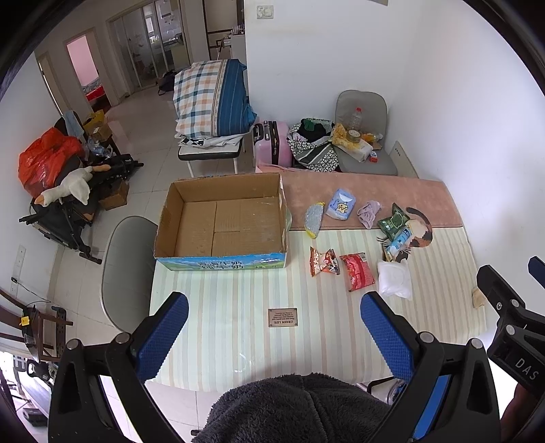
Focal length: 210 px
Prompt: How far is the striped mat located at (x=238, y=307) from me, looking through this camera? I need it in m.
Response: Roughly 0.506 m

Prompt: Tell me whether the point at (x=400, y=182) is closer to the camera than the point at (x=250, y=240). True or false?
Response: False

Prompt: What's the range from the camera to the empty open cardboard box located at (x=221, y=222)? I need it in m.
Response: Roughly 0.616 m

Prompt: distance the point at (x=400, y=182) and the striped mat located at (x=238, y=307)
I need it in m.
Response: Roughly 0.748 m

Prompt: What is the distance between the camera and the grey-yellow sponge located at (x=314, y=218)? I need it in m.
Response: Roughly 0.599 m

